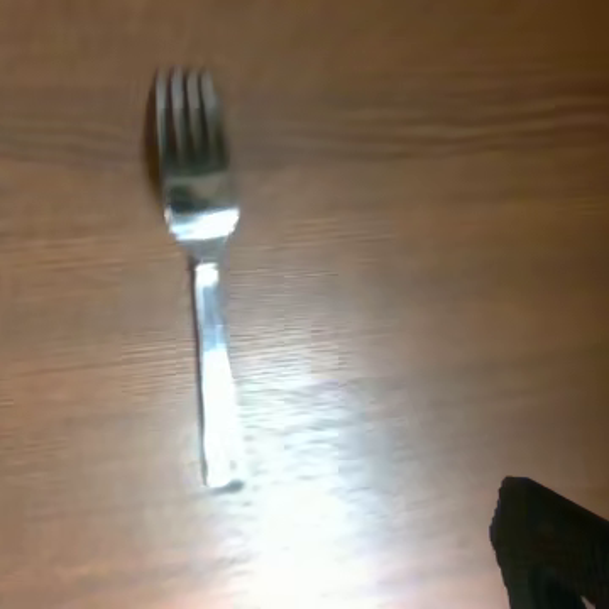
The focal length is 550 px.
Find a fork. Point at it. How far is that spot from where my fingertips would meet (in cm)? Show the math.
Where the fingertips would meet: pixel (223, 504), depth ≈ 9.5 cm
Fork: pixel (202, 210), depth ≈ 20.4 cm
Ahead = object depth - fingertip depth = 20.4 - 9.5 = 10.9 cm
Right of the fingertips ≈ -0.8 cm
Down from the fingertips ≈ -6.9 cm
Straight-line distance = √(ahead² + right² + down²) = √(10.9² + (-0.8)² + (-6.9)²) = 12.9 cm
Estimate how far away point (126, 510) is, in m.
0.260
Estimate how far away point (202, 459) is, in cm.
25.8
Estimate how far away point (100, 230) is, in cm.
21.3
